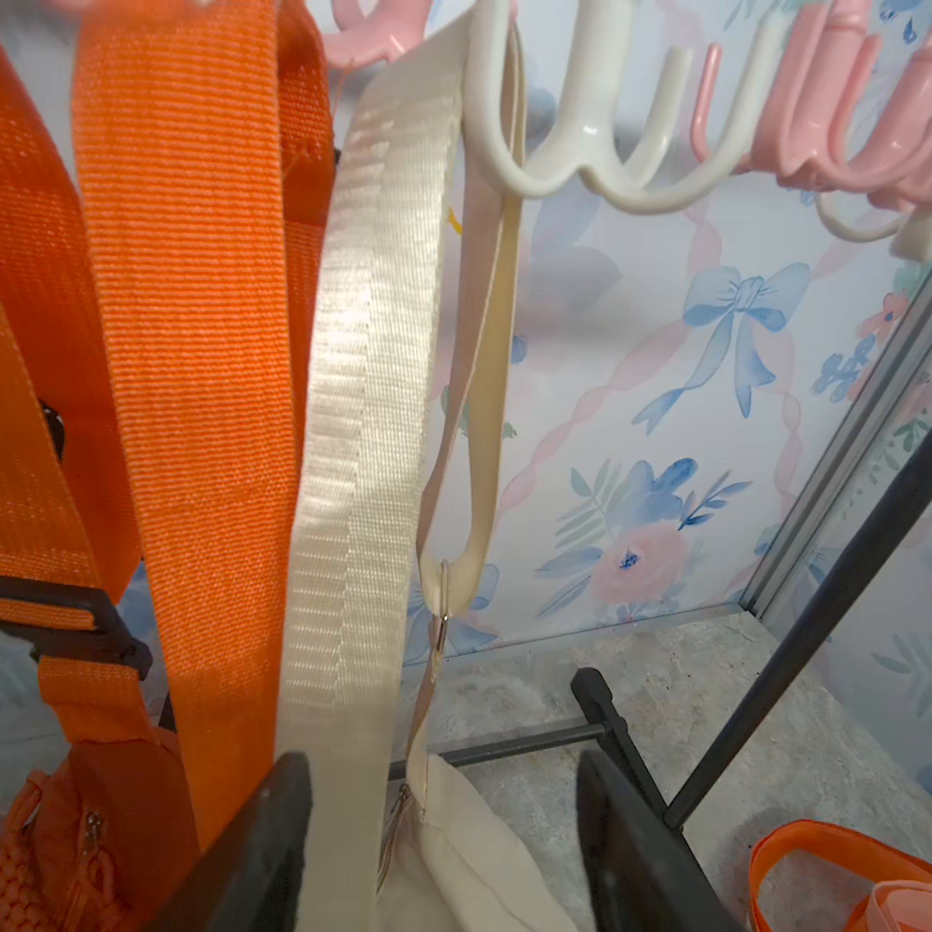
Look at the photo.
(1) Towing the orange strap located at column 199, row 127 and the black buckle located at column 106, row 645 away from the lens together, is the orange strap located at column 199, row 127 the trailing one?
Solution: yes
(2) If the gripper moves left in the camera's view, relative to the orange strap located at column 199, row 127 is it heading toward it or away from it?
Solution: toward it
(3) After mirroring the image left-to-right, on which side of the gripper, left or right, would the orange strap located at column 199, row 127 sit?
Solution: right
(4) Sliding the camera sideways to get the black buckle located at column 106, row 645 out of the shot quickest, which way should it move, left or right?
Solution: right
